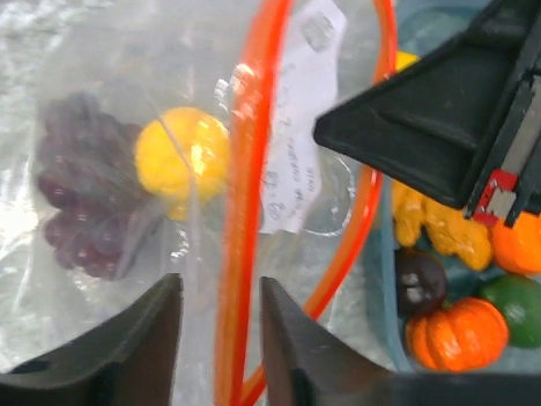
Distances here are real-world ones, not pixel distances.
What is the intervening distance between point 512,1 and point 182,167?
18.9 centimetres

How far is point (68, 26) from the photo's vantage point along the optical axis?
1.211ft

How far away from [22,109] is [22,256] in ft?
0.380

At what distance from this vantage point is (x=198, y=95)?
39.9 centimetres

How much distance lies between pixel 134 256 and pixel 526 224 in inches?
13.91

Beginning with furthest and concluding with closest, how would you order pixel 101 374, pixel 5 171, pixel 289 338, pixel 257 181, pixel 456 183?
pixel 5 171
pixel 456 183
pixel 257 181
pixel 289 338
pixel 101 374

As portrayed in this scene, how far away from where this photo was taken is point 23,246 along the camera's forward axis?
0.333 meters

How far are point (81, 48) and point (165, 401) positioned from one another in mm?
336

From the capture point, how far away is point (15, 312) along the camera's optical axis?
32.5 cm

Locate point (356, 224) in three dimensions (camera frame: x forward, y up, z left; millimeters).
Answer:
(220, -11, -41)

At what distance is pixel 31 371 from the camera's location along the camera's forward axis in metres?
0.067

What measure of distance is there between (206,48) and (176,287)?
32.1 centimetres

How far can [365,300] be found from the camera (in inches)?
16.88

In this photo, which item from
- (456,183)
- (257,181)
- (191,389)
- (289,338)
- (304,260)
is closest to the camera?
(289,338)

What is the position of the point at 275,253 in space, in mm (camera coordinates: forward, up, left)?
(404, -46, -4)

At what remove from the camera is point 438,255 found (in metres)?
0.457

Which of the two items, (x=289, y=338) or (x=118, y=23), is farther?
(x=118, y=23)

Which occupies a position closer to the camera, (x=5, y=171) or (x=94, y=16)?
(x=5, y=171)

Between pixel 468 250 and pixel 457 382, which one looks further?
pixel 468 250

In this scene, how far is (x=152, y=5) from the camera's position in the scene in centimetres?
39.6

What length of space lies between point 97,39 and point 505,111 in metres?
0.327

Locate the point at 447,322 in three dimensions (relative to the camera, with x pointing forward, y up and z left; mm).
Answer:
(385, -101, -149)

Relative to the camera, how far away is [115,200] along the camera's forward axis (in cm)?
34.8
